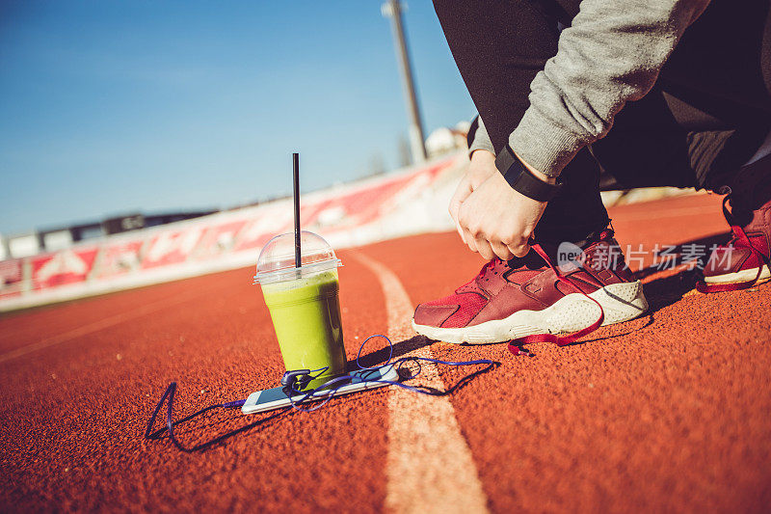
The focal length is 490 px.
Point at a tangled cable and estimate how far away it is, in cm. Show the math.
Position in the image: (309, 394)
Edge pixels: (147, 426), (497, 363)
Size in pixels = √((497 − 147)² + (426 − 363)²) = 356 px
Actual size ≈ 32.7 cm
Distance = focal length × actual size ÷ size in pixels = 490 × 32.7 ÷ 356 = 45.0 cm
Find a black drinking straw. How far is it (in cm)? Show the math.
Position in the image: (297, 206)
Edge pixels: (296, 152), (298, 267)
Size in pixels = √((298 − 296)² + (267 − 152)²) = 115 px
Actual size ≈ 11.3 cm
Distance = focal length × actual size ÷ size in pixels = 490 × 11.3 ÷ 115 = 48.1 cm
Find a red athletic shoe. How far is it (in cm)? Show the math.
Position in the image: (536, 297)
Edge pixels: (412, 324), (638, 282)
Size in pixels = √((638 − 412)² + (324 − 282)²) = 230 px
Actual size ≈ 23.6 cm
Distance = focal length × actual size ÷ size in pixels = 490 × 23.6 ÷ 230 = 50.3 cm
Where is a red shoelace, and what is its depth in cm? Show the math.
Position in the image: (554, 337)
Edge pixels: (529, 354), (570, 280)
Size in pixels = √((570 − 529)² + (354 − 280)²) = 85 px
Actual size ≈ 8.1 cm
Distance = focal length × actual size ÷ size in pixels = 490 × 8.1 ÷ 85 = 46.7 cm
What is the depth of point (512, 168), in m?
0.394
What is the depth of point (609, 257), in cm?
49.3
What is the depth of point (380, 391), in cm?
44.4
